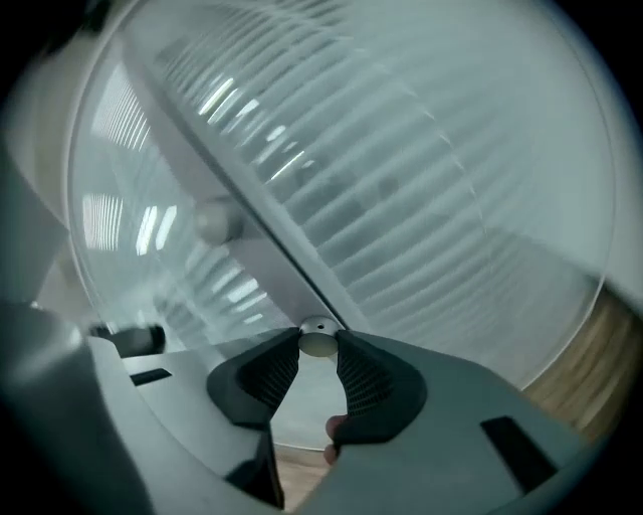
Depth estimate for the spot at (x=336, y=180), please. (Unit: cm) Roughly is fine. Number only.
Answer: 12
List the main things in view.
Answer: gripper with black jaws, small round knob, large clear disc, fingertips, wood-look surface
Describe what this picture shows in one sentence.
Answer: A gripper with black jaws is closing around a small round knob in front of a large, clear, round surface covered in striped reflections.
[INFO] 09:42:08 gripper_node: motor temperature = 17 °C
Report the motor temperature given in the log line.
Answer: 17 °C
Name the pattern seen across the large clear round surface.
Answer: parallel stripes
